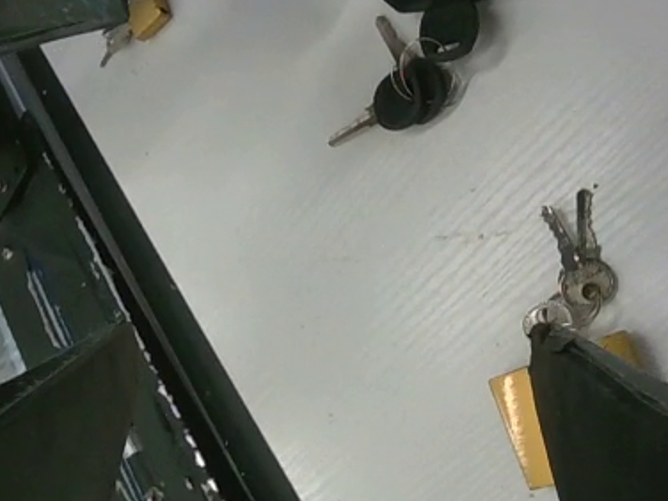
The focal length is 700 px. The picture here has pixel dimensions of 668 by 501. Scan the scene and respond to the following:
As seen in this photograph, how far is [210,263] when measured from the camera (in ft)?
1.312

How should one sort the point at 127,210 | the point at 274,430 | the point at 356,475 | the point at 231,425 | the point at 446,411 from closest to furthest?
the point at 446,411, the point at 356,475, the point at 274,430, the point at 231,425, the point at 127,210

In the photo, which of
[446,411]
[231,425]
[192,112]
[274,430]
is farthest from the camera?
[192,112]

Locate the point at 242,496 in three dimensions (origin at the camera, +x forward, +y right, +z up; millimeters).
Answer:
(381, -50, -136)

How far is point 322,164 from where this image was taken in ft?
1.157

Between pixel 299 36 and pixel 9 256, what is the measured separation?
300 millimetres

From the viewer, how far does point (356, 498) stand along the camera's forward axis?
12.91 inches

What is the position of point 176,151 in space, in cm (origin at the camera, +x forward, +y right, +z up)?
(42.5, -9.6, 6.0)

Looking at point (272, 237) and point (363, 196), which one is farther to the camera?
point (272, 237)

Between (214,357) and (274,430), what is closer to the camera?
(274,430)

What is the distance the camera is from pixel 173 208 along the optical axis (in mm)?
423

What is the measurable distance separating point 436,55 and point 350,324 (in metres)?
0.130

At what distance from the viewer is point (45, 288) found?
496 mm

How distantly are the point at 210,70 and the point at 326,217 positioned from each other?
128mm

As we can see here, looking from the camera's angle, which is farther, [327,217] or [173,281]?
[173,281]

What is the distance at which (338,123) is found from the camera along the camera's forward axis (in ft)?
1.144

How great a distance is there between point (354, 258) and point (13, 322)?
12.34 inches

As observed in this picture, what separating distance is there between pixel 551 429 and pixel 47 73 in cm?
50.4

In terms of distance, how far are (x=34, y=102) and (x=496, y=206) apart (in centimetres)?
39.5

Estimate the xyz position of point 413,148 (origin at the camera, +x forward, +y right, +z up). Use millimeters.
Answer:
(320, 36, 47)

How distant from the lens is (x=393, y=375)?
0.320 metres

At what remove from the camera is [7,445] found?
0.091 metres

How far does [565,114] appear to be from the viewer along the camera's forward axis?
277mm
